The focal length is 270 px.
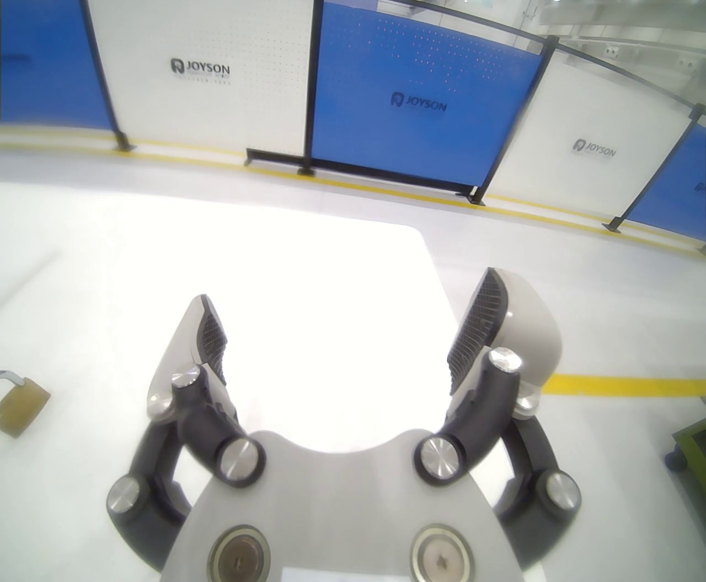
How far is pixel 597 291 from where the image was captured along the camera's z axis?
1.64 meters

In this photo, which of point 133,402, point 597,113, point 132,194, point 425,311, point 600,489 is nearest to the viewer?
point 133,402

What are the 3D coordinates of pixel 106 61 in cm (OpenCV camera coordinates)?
(-159.7, -146.1, 158.2)

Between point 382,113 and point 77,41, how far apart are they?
6.744 feet

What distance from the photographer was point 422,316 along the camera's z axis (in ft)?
1.24

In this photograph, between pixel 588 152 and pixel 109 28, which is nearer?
pixel 109 28

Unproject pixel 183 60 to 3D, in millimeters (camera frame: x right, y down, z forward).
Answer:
(-1048, -1419, 1604)

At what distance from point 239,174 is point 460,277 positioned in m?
1.68

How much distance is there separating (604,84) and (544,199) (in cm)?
87.6

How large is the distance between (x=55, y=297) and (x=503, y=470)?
545 mm

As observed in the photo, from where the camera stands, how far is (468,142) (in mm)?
1917

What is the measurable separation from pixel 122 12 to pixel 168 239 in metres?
2.15

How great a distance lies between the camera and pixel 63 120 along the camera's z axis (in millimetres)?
1834

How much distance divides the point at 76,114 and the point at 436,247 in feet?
9.16

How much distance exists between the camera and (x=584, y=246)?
202.6 centimetres

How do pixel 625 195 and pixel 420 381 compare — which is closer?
pixel 420 381

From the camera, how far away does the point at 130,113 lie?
1.82m

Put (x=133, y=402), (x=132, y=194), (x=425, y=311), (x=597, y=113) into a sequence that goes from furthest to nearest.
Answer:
(x=597, y=113)
(x=132, y=194)
(x=425, y=311)
(x=133, y=402)

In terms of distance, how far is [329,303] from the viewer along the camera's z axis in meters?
0.37

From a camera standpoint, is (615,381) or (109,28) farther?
(109,28)

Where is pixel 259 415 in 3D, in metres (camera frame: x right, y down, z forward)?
(-0.085, 0.131, 0.255)

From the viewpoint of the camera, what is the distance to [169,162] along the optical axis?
1.91 metres

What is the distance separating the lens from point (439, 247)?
1698mm
